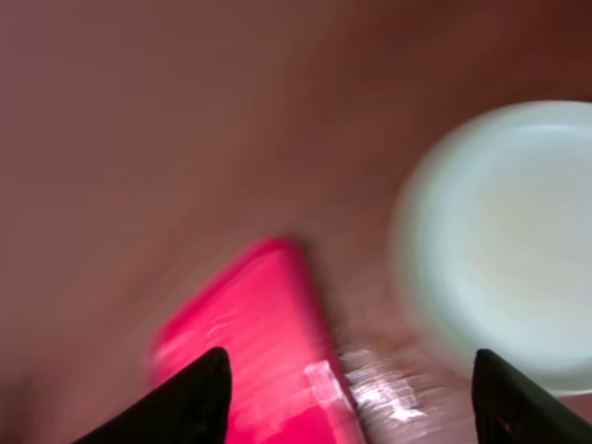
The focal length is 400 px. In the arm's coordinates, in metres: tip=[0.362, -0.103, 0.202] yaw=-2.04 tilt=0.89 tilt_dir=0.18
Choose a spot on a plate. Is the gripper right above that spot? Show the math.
Plate: pixel (571, 241)
Spot straight below the gripper: (545, 337)
Error right in the picture ≈ 0.022 m
Error up in the picture ≈ 0.063 m
Picture right, in the arm's axes = (cos(yaw), sin(yaw)) = (cos(-2.04), sin(-2.04)) = (-0.452, -0.892)
Picture up, in the arm's axes = (-sin(yaw), cos(yaw)) = (0.892, -0.452)
Move = error right * picture right + error up * picture up = 0.022 * (-0.452, -0.892) + 0.063 * (0.892, -0.452) = (0.046, -0.048) m
New position = tip + move = (0.362, -0.103) + (0.046, -0.048) = (0.408, -0.151) m
Distance to move = sqrt(0.046^2 + (-0.048)^2) = 0.066 m
Lined up (within 0.02 m)? 0.066 >= 0.02, so no
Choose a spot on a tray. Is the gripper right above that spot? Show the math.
Tray: pixel (258, 345)
Spot straight below the gripper: (545, 337)
Error right in the picture ≈ -0.289 m
Error up in the picture ≈ -0.019 m
Picture right, in the arm's axes = (cos(yaw), sin(yaw)) = (cos(-2.04), sin(-2.04)) = (-0.452, -0.892)
Picture up, in the arm's axes = (-sin(yaw), cos(yaw)) = (0.892, -0.452)
Move = error right * picture right + error up * picture up = -0.289 * (-0.452, -0.892) + (-0.019) * (0.892, -0.452) = (0.114, 0.266) m
New position = tip + move = (0.362, -0.103) + (0.114, 0.266) = (0.476, 0.163) m
Distance to move = sqrt(0.114^2 + 0.266^2) = 0.289 m
Lined up (within 0.02 m)? 0.289 >= 0.02, so no
